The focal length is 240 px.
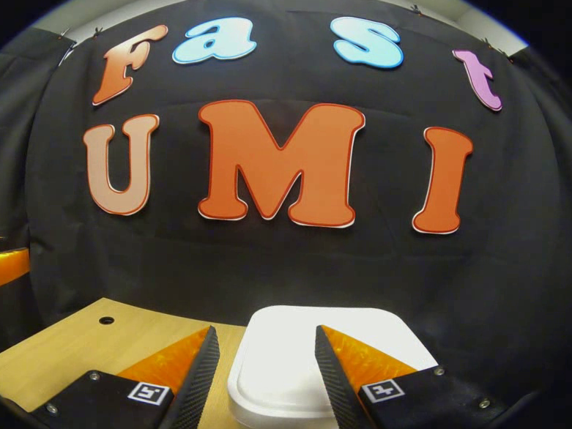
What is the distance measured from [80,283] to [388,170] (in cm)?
113.8

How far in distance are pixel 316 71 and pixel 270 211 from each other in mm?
360

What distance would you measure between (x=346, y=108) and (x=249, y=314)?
24.74 inches

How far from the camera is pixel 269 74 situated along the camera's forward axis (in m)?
0.41

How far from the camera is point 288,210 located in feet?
1.61

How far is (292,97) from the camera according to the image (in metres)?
0.42

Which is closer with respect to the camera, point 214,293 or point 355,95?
point 355,95

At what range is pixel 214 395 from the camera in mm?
314

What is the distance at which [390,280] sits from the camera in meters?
0.55

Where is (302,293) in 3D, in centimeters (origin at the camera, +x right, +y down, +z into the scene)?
(4.6, 22.7, 56.3)

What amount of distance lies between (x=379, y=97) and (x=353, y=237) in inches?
14.09

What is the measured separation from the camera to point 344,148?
0.45 metres

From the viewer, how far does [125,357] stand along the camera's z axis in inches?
14.92

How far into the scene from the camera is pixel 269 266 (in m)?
0.54

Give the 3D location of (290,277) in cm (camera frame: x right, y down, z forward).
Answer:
(1.3, 17.3, 54.8)

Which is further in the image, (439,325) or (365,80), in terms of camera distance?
(439,325)

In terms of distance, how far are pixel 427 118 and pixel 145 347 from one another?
954 millimetres

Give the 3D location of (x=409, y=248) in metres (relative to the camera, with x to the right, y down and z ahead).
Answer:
(0.307, 0.089, 0.518)

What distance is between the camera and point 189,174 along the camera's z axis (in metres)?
0.48

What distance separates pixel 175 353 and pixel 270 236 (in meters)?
0.42
